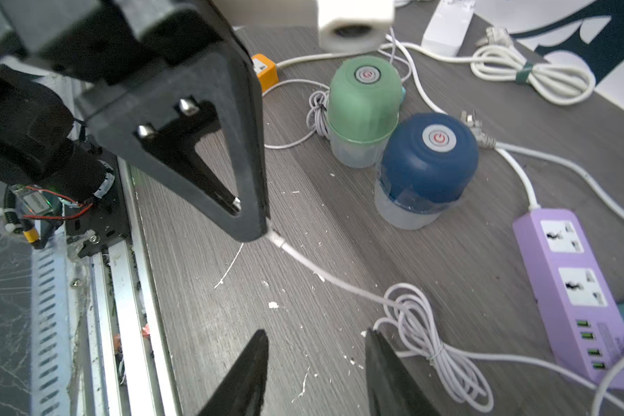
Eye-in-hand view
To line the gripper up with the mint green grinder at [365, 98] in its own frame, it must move 6.9 centimetres up.
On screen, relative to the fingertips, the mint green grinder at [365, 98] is higher.
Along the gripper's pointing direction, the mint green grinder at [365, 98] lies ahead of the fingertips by 20.9 centimetres.
